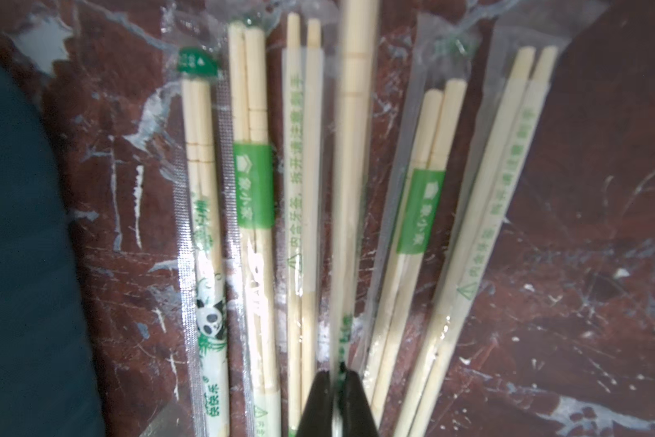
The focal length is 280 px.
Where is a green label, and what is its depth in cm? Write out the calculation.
Position in the image: (250, 154)
Edge pixels: (252, 144), (255, 228)
Apparent span = √((255 − 252)² + (228 − 144)²) = 84 px
Real span ≈ 2.7 cm
Depth = focal length × real span / apparent span = 280 × 2.7 / 84 = 9.0 cm
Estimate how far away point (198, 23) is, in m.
0.085
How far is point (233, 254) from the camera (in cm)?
10.9
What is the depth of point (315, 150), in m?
0.088
